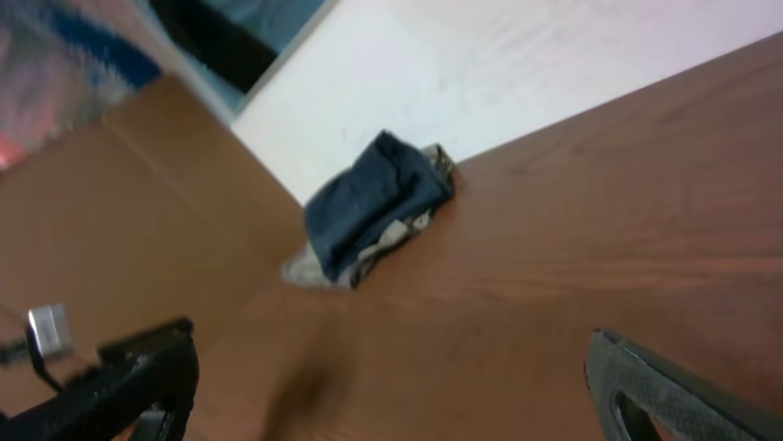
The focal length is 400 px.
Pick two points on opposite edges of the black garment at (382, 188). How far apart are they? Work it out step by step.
Real span ≈ 26.1 cm
Endpoints: (311, 240), (426, 157)
Apparent span = √((426 − 311)² + (240 − 157)²) = 142 px
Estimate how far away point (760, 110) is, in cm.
34.4
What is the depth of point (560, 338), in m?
0.31
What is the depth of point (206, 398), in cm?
68.5
